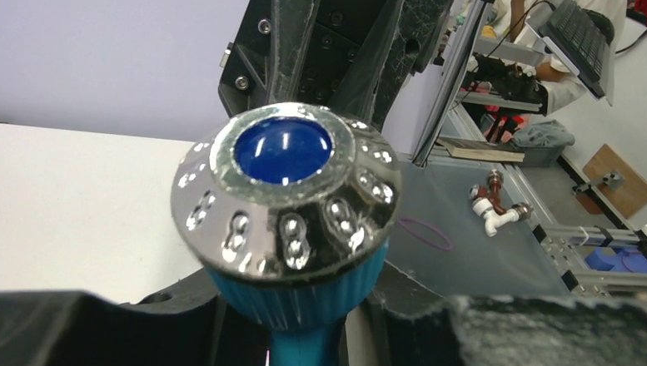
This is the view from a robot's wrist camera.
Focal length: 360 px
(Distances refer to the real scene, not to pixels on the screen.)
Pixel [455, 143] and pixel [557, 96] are 826 millimeters apart.
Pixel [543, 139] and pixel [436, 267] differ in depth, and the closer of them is pixel [436, 267].
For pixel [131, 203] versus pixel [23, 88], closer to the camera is pixel [131, 203].
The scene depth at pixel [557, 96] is 1504 millimeters.
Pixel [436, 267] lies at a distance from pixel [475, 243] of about 124 millimeters.
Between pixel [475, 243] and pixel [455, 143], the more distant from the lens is pixel [455, 143].
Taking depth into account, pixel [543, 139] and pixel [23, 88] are 2744 millimeters apart.
